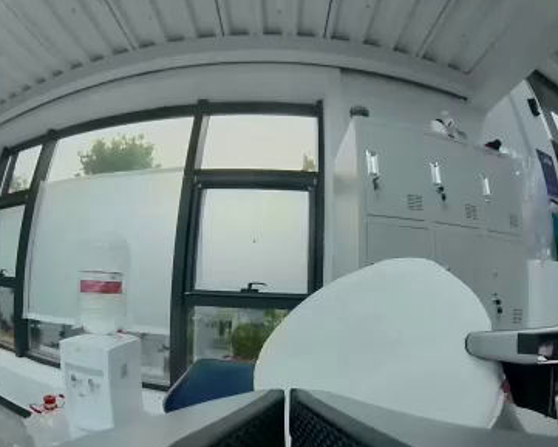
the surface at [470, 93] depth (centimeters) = 162.9
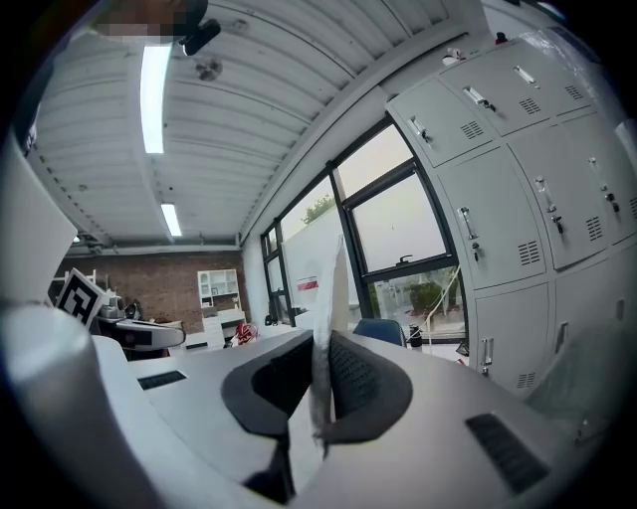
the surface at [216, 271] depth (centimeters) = 365.8
